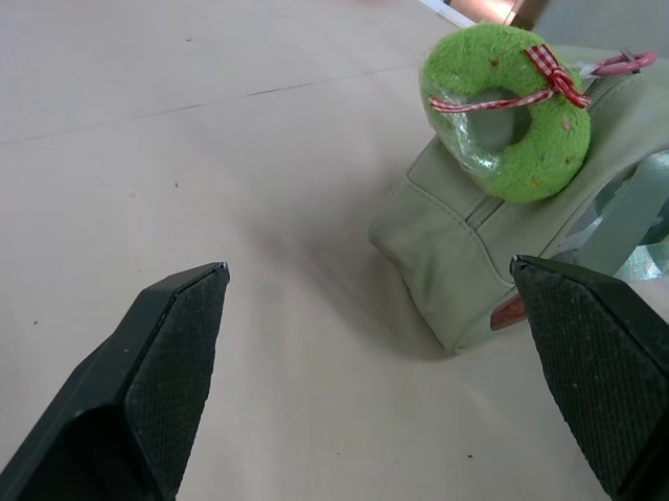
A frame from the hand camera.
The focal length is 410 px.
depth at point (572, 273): 8.2 centimetres.
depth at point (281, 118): 34.6 centimetres.
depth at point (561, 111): 16.2 centimetres.
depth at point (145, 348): 6.4 centimetres.
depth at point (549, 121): 16.4 centimetres.
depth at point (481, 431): 21.7 centimetres.
